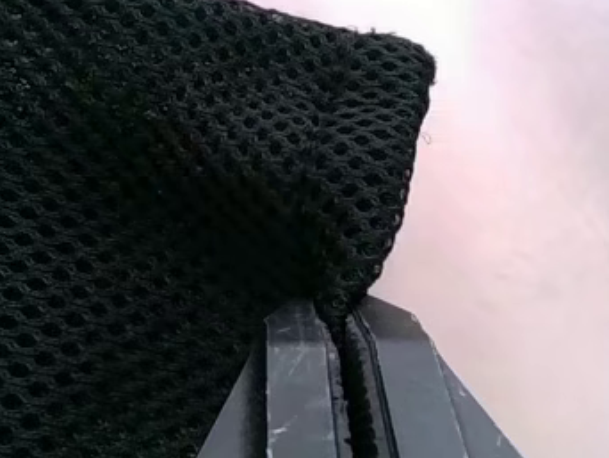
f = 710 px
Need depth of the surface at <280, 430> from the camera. 6.2 cm
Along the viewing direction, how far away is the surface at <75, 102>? 9.8 cm
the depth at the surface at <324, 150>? 9.8 cm
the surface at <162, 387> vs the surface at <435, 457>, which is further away the surface at <162, 387>
